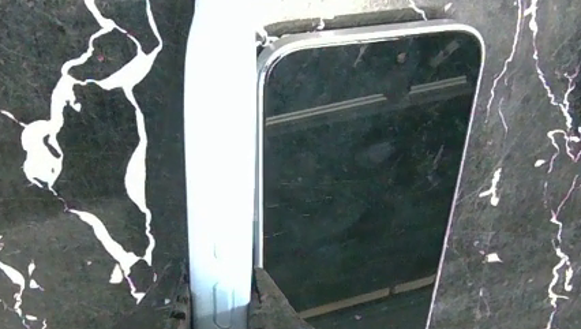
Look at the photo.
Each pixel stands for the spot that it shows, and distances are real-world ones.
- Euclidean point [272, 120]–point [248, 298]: 72 millimetres
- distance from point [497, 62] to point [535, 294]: 118 millimetres
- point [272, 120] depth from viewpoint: 173 millimetres
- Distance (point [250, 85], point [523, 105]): 148 millimetres
